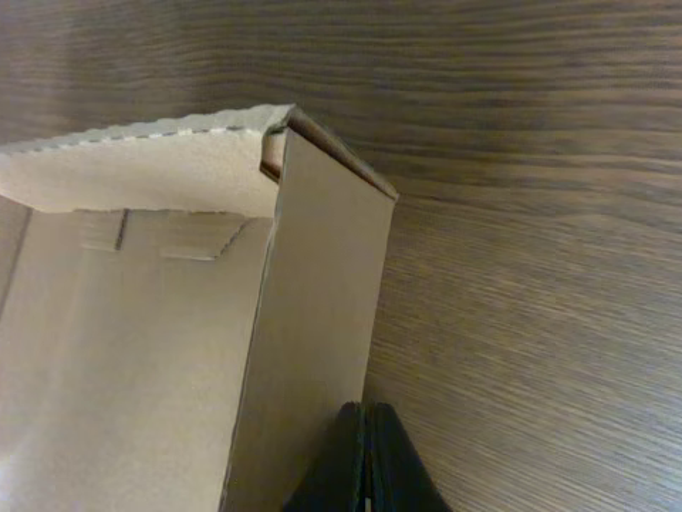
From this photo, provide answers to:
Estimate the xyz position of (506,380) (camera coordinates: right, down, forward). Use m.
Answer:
(0.056, 0.042, 0.152)

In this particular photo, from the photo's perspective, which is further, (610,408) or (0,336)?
(0,336)

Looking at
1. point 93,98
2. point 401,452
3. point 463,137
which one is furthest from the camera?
point 93,98

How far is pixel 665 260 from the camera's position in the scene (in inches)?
4.72

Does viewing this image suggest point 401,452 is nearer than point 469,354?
Yes

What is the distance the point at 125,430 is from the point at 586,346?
151 millimetres

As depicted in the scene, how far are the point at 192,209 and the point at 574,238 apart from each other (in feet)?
0.40

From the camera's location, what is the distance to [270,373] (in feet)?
0.28

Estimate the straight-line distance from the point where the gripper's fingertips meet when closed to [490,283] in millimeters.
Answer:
75

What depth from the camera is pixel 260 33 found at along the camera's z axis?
19.2 centimetres

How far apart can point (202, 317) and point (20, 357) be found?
107 mm

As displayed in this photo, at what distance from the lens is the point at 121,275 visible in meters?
0.17

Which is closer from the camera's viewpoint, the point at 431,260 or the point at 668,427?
the point at 668,427

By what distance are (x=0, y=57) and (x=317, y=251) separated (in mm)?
362

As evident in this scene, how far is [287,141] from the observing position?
85 mm

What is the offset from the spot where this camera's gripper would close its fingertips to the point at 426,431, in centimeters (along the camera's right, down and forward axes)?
(2.7, 3.2, 7.9)

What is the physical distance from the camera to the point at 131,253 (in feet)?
0.57

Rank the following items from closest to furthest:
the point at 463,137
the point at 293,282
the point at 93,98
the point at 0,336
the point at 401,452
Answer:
1. the point at 401,452
2. the point at 293,282
3. the point at 463,137
4. the point at 0,336
5. the point at 93,98

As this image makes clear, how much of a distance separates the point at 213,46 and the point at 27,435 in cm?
17.9

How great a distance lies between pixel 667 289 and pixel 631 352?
2.1cm

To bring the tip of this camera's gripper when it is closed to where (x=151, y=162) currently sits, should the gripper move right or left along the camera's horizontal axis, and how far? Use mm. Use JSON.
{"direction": "left", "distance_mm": 55}

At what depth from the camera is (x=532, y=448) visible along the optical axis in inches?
5.90

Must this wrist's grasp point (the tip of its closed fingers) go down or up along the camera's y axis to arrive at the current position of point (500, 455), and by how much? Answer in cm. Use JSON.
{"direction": "down", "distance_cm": 3.5}

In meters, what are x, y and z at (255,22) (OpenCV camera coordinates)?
(-0.035, -0.097, 0.193)

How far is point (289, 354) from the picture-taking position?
90 millimetres

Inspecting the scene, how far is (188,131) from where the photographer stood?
9.8cm

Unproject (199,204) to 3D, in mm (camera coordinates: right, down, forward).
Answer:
(-44, -16, 149)
